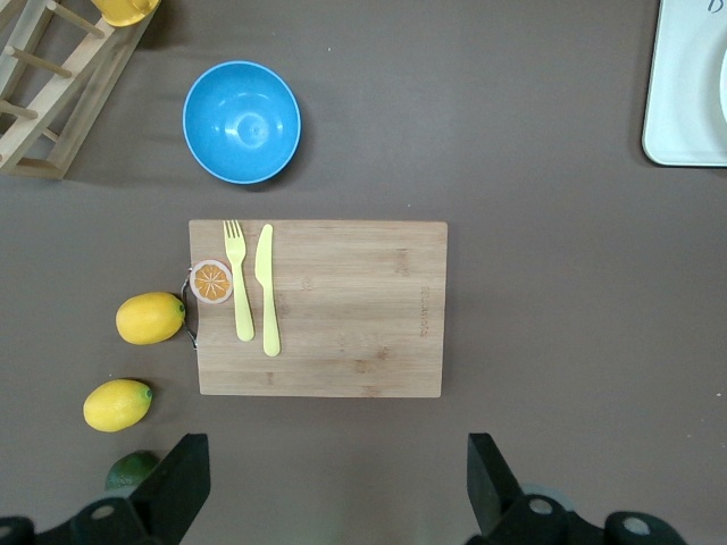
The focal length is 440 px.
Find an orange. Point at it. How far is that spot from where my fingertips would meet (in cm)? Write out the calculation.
Where the fingertips would meet: pixel (339, 443), depth ≈ 16.4 cm
Orange: pixel (210, 277), depth ≈ 56.5 cm
Ahead = object depth - fingertip depth = 56.5 - 16.4 = 40.1 cm
Right of the fingertips ≈ -19.1 cm
Down from the fingertips ≈ -6.2 cm
Distance = sqrt(ahead^2 + right^2 + down^2) = sqrt(40.1^2 + (-19.1)^2 + (-6.2)^2) = 44.8 cm
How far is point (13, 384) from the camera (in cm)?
60.8
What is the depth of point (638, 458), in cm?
62.4
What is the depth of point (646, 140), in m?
0.546
